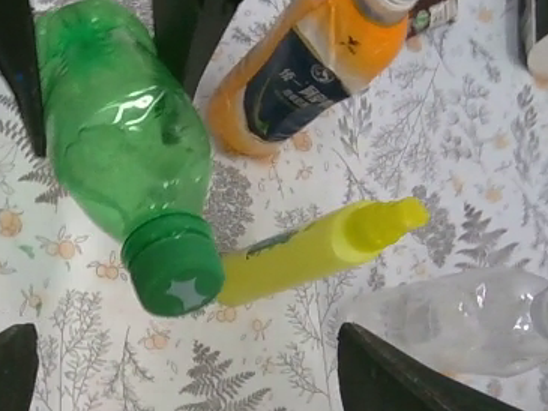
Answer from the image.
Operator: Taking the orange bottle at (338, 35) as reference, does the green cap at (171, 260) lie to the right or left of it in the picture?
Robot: left
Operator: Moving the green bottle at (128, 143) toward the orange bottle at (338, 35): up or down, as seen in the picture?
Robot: up
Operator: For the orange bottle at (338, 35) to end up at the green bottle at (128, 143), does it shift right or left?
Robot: left
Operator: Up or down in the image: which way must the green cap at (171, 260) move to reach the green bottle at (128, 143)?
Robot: up
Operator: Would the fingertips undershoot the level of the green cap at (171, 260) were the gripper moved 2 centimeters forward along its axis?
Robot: yes
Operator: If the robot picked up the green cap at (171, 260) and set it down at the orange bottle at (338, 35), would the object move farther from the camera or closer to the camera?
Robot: farther
